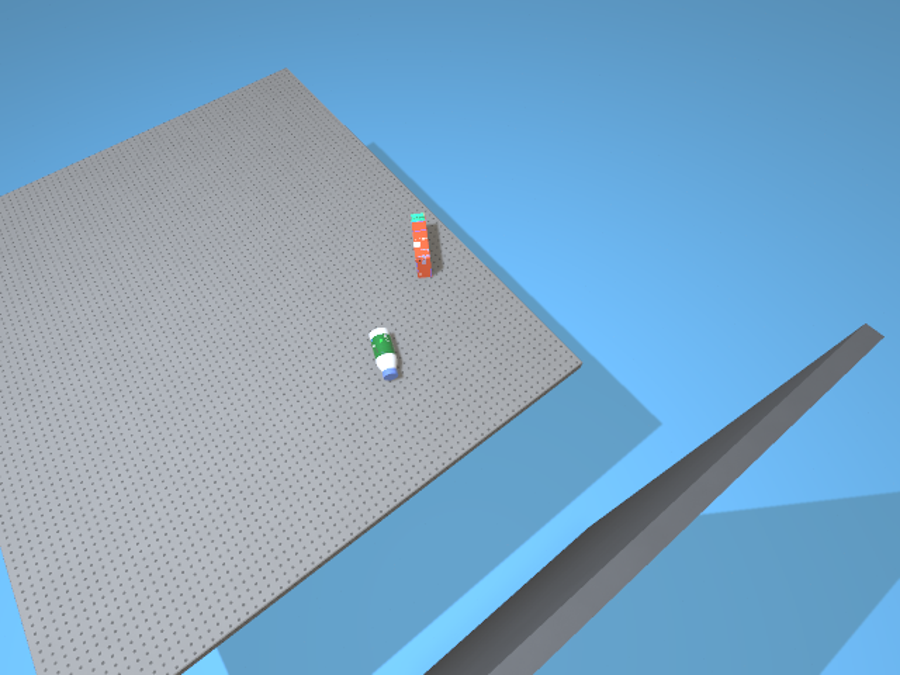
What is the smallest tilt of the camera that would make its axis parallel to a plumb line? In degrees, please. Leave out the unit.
29

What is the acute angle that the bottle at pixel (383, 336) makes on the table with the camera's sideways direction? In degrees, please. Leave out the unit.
73

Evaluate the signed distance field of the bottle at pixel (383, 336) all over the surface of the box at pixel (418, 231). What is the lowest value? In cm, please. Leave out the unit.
15.8

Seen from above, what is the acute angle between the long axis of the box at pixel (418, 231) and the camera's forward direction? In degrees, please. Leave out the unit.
3

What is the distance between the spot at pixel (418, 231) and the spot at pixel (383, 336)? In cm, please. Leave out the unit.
26.3

